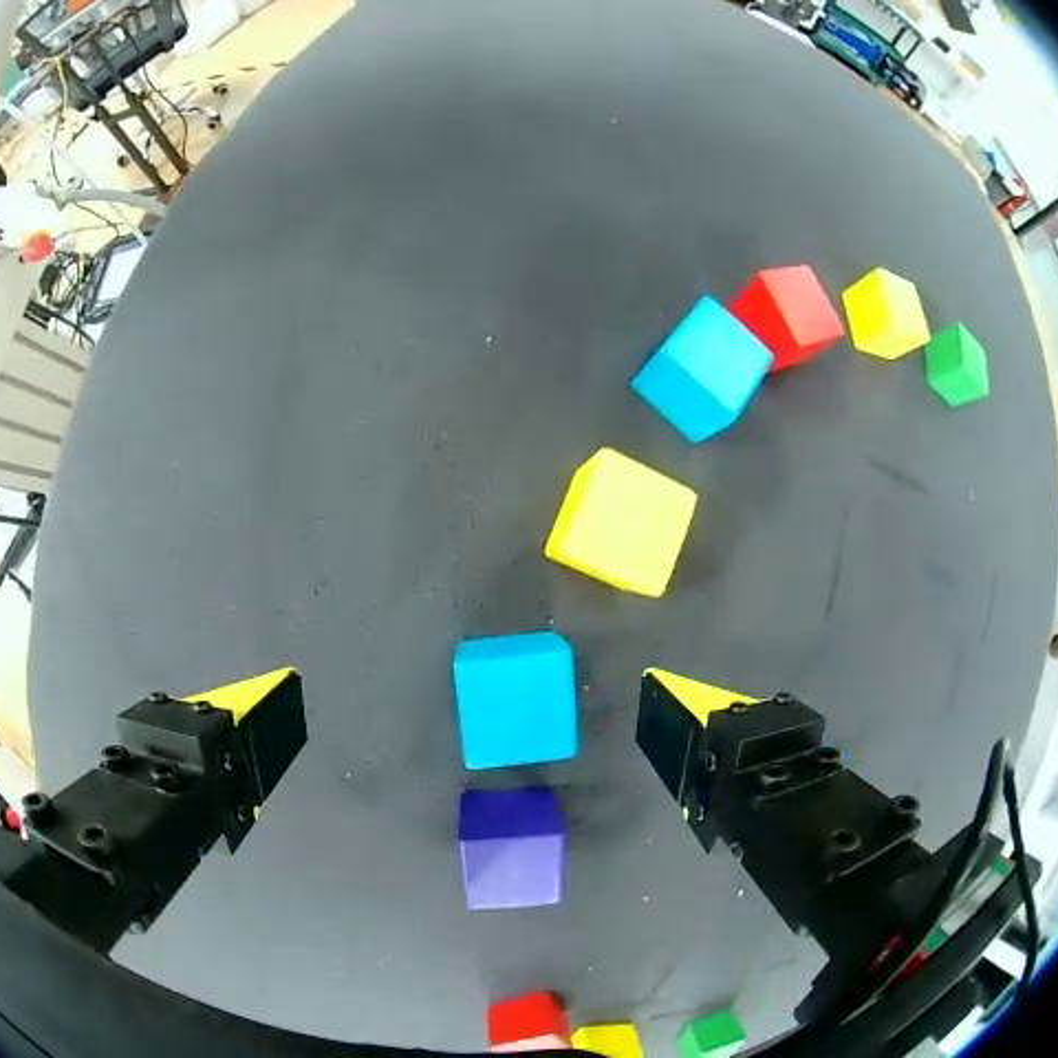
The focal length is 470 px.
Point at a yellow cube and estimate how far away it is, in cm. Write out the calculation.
Pixel: (622, 523)
Endpoints: (599, 581), (647, 465)
Span in pixels = sqrt((647 - 599)^2 + (581 - 465)^2) = 126 px
Real span ≈ 3.1 cm
Distance from the camera = focal length * real span / span in pixels = 470 * 3.1 / 126 = 11.6 cm
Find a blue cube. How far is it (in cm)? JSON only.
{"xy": [514, 697], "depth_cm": 10.8}
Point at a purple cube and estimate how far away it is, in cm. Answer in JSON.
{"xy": [512, 843], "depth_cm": 10.3}
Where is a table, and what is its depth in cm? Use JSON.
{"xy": [366, 331], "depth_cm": 14.7}
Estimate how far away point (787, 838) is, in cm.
4.2
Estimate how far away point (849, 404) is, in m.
0.14
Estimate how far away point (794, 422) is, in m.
0.14
